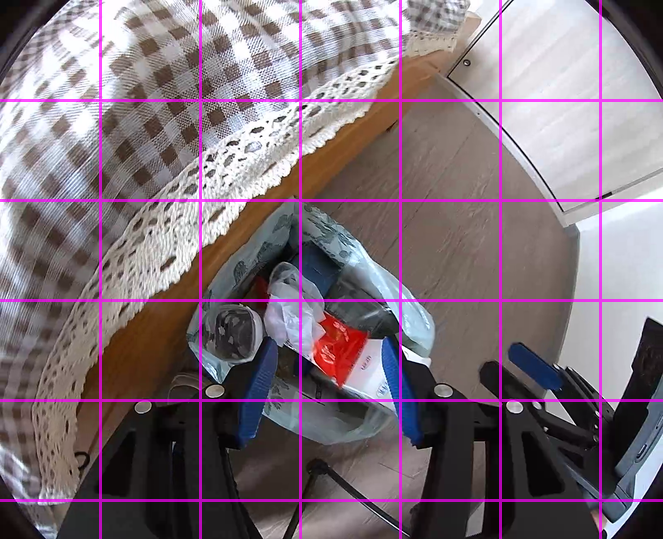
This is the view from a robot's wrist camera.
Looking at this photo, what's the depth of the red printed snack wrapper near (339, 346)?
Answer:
about 290 mm
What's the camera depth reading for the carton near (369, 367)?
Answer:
about 272 mm
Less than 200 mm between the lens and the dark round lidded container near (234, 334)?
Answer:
no
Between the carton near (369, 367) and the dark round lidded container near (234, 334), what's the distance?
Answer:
about 156 mm
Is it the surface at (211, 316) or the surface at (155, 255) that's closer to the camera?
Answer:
the surface at (155, 255)
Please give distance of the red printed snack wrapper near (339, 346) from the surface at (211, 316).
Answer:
about 150 mm
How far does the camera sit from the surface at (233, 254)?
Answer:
about 239 mm
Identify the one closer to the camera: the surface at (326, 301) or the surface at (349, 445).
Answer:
the surface at (326, 301)
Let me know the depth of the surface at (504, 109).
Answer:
about 644 mm
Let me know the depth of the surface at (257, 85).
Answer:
about 69 mm
